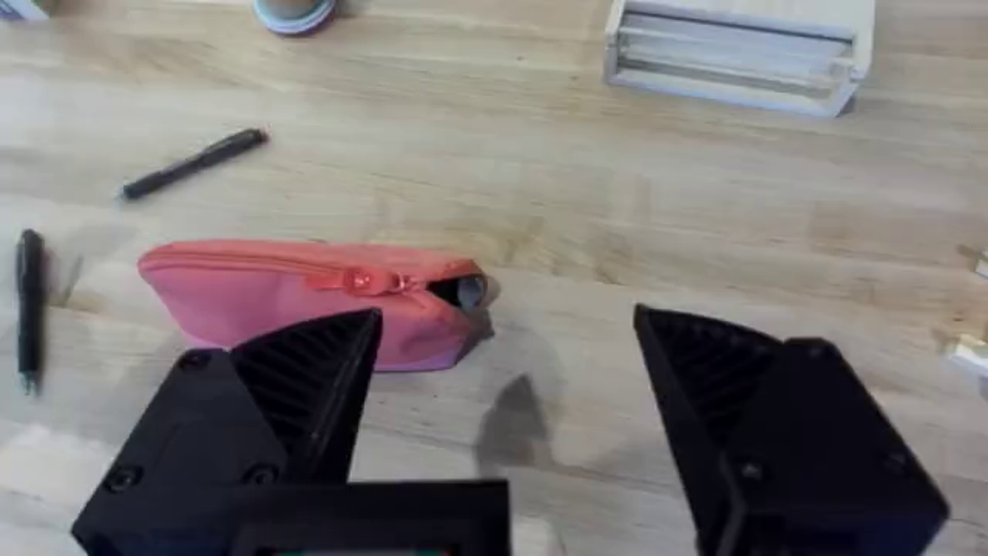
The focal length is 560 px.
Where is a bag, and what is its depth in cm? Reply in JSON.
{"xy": [309, 301], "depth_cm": 35.6}
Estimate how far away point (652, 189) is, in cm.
43.7
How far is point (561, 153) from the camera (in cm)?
45.7
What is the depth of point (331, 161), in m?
0.48
